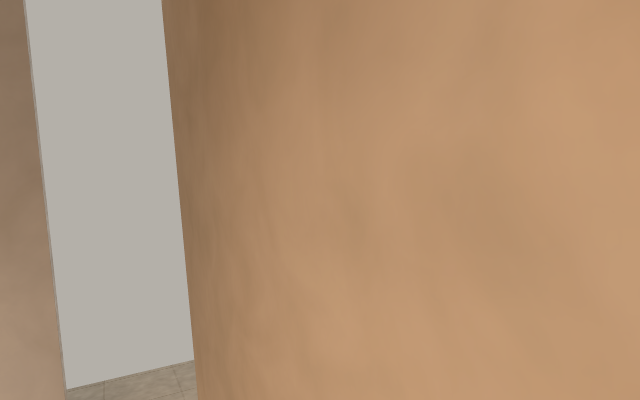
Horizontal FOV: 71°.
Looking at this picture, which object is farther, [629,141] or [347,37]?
[347,37]

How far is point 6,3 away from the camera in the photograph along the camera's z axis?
7.114 ft

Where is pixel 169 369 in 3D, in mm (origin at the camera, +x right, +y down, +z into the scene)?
(-1091, 1229, 3270)

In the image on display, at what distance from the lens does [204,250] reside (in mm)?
2040

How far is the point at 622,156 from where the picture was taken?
357 millimetres

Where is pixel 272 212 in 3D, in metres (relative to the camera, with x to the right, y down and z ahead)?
(-0.120, 0.032, 1.138)

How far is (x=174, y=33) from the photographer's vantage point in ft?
7.38

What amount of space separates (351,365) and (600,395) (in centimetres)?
48.3

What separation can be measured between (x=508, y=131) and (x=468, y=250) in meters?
0.14

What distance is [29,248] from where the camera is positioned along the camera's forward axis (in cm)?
221.8

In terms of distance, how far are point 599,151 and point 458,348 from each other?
29.2 cm

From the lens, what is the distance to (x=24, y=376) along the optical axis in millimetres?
2214

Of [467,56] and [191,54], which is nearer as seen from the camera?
[467,56]

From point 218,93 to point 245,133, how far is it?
33.0cm

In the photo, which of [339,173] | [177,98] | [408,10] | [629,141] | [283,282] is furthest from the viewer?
[177,98]

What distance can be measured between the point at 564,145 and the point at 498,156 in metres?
0.07

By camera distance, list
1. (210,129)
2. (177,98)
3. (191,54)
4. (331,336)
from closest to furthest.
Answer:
(331,336) → (210,129) → (191,54) → (177,98)

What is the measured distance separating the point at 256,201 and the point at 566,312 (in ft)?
3.07

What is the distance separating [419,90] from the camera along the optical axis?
57.5 cm

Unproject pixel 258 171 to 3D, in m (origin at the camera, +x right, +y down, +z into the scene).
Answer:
(-0.165, -0.077, 1.212)

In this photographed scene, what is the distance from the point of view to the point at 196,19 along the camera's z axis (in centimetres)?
175.1

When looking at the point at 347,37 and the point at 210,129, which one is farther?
the point at 210,129

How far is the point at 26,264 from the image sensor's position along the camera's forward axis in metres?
2.21
